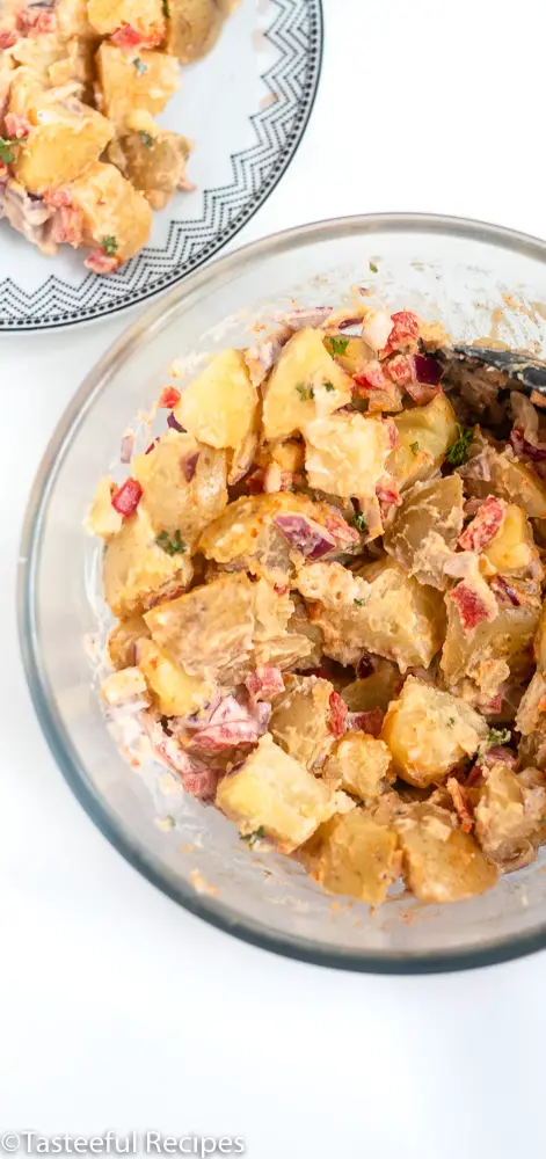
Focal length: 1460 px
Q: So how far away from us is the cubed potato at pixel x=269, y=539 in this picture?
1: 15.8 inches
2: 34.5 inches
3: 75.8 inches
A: 1
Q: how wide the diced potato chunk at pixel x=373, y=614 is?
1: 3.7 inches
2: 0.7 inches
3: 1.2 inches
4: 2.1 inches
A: 3
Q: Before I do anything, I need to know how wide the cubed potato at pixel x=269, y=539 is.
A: 1.0 inches.
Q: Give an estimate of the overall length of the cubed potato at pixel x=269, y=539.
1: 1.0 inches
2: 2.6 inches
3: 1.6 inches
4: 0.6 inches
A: 3
